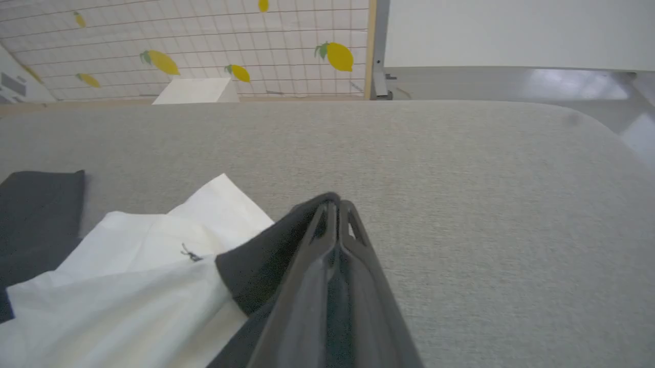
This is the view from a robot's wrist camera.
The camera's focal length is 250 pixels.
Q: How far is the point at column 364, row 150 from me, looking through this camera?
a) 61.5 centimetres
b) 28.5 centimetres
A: b
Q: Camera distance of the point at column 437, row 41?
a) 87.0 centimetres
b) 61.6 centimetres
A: a
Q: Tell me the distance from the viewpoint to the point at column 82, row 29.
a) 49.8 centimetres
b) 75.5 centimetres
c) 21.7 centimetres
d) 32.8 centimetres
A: b
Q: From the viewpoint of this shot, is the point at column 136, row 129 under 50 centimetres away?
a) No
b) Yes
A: b
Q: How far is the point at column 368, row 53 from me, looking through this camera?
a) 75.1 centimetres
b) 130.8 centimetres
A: a
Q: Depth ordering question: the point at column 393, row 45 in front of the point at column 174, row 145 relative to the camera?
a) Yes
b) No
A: b
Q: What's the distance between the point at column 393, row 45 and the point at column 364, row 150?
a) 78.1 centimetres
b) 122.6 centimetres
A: a
